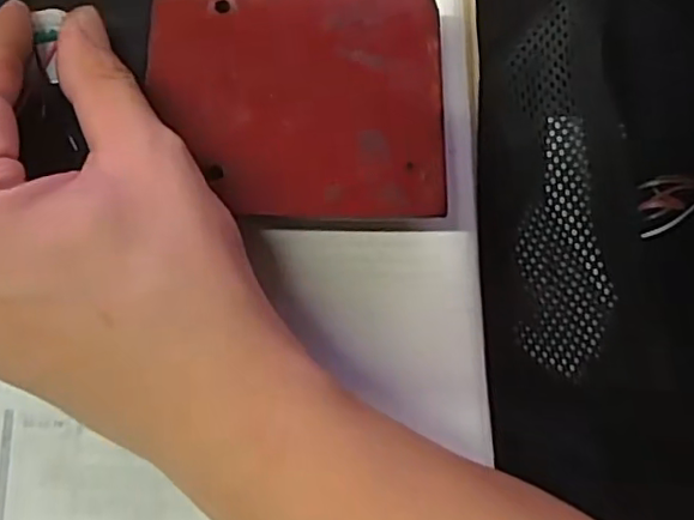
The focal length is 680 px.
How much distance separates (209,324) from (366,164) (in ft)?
0.29

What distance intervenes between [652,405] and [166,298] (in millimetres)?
273

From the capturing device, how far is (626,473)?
34.8 centimetres

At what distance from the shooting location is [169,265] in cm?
16.2

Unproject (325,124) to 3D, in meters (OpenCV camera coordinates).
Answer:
(-0.008, -0.046, 0.228)

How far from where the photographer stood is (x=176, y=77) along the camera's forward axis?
8.59 inches

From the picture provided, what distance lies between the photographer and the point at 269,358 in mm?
169

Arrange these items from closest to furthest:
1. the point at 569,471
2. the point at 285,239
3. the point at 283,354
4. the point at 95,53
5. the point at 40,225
the point at 40,225 → the point at 283,354 → the point at 95,53 → the point at 285,239 → the point at 569,471

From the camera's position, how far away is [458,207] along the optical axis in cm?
25.8

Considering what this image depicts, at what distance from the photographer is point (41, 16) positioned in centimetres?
19.9

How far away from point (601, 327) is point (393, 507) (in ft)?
0.62

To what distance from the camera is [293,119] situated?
22.6cm

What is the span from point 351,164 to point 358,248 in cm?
3.5

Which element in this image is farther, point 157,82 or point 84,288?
point 157,82

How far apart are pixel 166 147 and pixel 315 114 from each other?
66mm

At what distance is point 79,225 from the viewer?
6.10 inches

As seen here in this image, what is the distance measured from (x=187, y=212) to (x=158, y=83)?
70mm

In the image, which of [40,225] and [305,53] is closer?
[40,225]

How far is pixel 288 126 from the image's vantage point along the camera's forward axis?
22.6 centimetres

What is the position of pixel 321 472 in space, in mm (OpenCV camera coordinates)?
(-7, 49, 171)

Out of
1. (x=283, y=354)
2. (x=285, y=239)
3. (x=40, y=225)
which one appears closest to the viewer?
(x=40, y=225)

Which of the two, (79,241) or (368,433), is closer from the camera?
(79,241)

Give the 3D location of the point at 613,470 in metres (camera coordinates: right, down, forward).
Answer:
(0.115, 0.090, 0.349)
